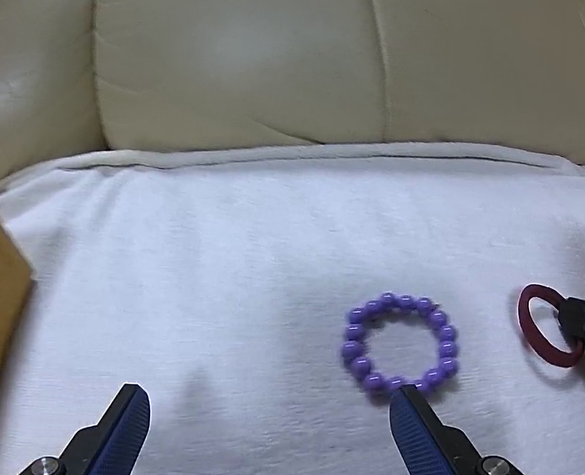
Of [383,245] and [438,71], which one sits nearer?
[383,245]

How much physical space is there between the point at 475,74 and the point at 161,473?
35.1 cm

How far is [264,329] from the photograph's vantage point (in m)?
0.172

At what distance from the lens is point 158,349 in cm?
16.4

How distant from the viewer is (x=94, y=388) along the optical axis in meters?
0.148

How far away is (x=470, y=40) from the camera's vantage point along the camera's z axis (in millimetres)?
274

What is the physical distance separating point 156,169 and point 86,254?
0.332 feet

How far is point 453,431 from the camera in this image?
8.3 cm

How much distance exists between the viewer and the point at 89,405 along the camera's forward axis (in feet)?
0.464

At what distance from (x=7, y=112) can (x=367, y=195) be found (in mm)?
328

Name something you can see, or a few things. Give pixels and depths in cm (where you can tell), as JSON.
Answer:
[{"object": "white towel", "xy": [236, 265], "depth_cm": 20.4}, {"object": "purple bead bracelet", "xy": [397, 342]}, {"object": "cream leather sofa", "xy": [267, 34], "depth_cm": 27.3}]

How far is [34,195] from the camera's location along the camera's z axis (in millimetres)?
264

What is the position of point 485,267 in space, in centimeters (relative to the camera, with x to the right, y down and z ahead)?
(11.2, 1.4, 20.3)

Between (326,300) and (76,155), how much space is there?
279 mm

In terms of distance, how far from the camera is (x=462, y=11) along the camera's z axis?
27.0 cm

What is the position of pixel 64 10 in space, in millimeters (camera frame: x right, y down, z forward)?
(-217, -237, 285)

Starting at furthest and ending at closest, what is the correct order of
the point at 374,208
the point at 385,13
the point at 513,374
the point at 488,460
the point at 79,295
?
the point at 385,13 > the point at 374,208 > the point at 79,295 > the point at 513,374 > the point at 488,460

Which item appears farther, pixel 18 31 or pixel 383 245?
pixel 18 31
